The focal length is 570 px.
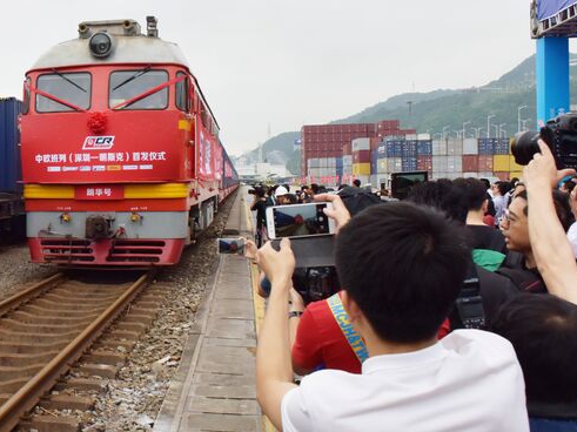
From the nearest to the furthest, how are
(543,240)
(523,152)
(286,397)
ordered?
(286,397) < (543,240) < (523,152)

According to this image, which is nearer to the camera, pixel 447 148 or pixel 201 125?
pixel 201 125

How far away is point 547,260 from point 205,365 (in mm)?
3573

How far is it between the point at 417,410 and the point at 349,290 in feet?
1.03

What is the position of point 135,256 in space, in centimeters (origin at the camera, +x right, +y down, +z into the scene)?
(-223, 59, 817)

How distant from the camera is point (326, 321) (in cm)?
180

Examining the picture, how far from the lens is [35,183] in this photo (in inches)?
317

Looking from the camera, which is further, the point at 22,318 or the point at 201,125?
the point at 201,125

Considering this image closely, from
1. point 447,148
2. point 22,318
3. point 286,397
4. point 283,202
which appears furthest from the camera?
point 447,148

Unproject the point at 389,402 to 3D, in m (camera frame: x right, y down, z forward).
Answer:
(0.21, 0.38, 1.19)

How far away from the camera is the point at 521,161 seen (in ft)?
7.90

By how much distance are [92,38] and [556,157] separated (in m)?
7.55

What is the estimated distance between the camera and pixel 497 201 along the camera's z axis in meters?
8.99

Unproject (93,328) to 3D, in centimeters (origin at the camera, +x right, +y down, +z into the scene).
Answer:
(-192, 110, 548)

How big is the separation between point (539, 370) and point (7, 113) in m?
13.8

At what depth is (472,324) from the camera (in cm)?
180

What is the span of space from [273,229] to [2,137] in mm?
12756

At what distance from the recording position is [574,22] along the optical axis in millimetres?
17479

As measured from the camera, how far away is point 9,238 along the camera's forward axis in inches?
558

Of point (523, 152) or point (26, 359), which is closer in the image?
point (523, 152)

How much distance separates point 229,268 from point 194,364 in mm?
5181

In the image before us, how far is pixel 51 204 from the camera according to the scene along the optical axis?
26.4 ft

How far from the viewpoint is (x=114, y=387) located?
4.38 meters
